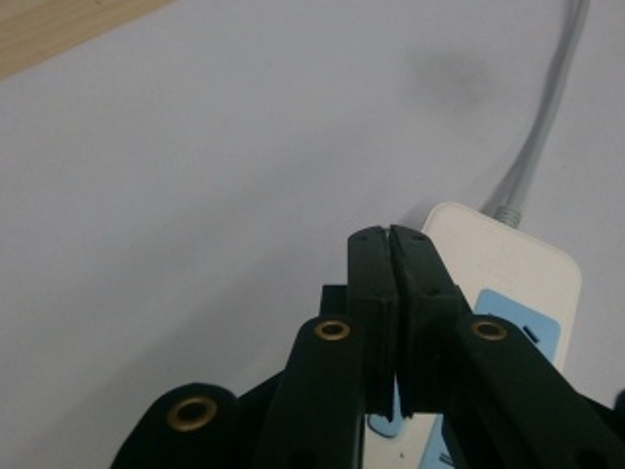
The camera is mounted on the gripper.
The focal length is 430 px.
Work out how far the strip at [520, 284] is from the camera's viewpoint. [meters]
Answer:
roughly 0.169 meters
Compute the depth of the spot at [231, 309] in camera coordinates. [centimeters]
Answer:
roughly 19.3 centimeters
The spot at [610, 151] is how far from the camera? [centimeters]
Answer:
roughly 23.7 centimeters
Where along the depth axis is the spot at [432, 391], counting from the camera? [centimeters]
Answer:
roughly 7.8 centimeters
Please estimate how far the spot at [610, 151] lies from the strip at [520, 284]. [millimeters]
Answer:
roughly 134 millimeters
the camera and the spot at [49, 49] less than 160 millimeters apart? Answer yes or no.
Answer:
no
